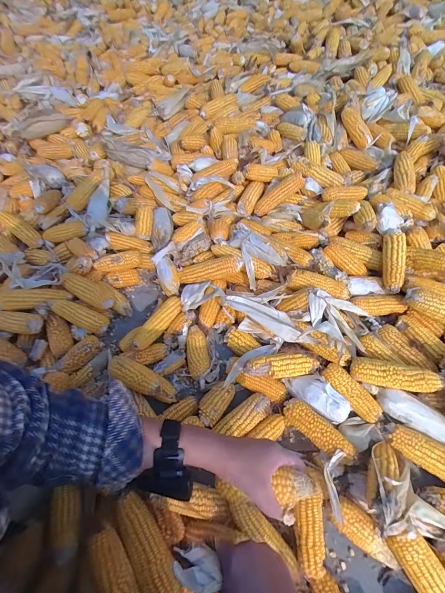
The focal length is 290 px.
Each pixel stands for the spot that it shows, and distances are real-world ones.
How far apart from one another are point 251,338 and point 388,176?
690mm

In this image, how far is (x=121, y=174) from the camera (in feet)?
3.118

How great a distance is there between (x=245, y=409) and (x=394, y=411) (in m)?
0.285

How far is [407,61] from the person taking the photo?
133.0 centimetres

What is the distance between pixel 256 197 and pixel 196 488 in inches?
29.27

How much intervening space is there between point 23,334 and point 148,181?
21.65 inches

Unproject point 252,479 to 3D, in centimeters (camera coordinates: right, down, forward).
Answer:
(3.6, 22.2, 35.7)

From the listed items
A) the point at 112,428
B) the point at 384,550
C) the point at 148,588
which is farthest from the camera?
the point at 384,550

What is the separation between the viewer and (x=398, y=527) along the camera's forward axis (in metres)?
0.418

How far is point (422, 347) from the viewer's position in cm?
62.8

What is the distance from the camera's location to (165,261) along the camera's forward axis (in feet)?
2.432

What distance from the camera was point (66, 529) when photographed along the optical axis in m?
0.453

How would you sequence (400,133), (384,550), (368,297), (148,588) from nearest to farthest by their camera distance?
(148,588) → (384,550) → (368,297) → (400,133)

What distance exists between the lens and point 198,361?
2.069 ft

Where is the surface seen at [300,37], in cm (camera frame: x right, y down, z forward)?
(42.4, -140.9, 159.7)

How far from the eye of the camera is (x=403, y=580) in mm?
469

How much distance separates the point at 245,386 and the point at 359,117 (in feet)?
3.158

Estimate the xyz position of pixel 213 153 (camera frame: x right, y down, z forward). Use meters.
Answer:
(-0.032, -0.491, 1.008)

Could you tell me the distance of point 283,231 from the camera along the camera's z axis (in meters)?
0.817

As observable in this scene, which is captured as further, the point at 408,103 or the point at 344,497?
the point at 408,103

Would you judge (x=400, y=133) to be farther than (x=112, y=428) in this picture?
Yes

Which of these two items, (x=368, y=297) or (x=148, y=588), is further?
(x=368, y=297)

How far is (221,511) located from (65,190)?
3.113ft
